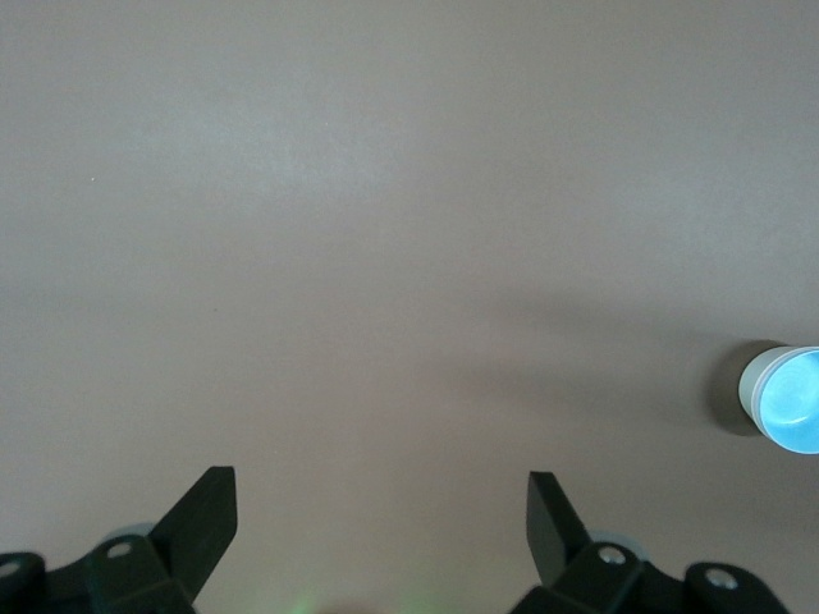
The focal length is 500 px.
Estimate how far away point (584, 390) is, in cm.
59.9
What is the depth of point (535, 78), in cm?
54.0
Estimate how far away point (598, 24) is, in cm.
52.8
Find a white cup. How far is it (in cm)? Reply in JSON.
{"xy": [781, 380], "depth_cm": 54.5}
